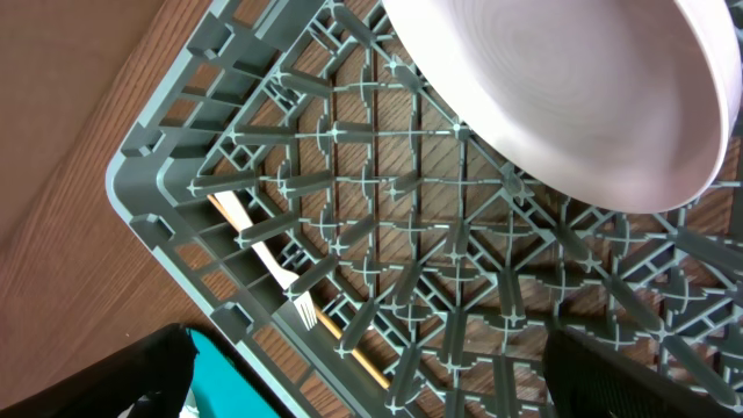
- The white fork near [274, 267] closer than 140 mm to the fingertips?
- No.
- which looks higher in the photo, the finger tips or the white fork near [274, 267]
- The white fork near [274, 267].
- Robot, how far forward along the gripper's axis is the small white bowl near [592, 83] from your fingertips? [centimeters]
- ~11.5 cm.
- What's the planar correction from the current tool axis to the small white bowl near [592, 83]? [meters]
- 0.106 m right, 0.051 m up.
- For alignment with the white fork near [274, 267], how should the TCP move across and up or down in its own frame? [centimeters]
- 8.4 cm left, 11.6 cm down.
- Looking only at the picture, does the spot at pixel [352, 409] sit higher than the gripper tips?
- No.
